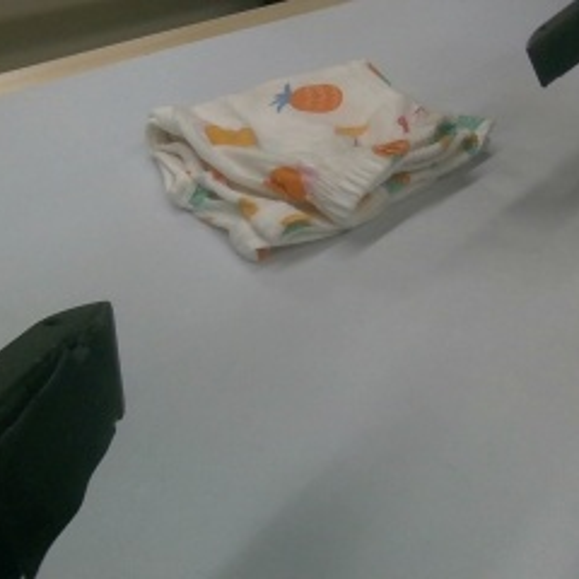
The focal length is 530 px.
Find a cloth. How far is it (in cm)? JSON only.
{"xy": [288, 160], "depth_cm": 23.1}
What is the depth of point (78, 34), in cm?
138.4
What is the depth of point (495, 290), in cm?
21.1
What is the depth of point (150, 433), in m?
0.166
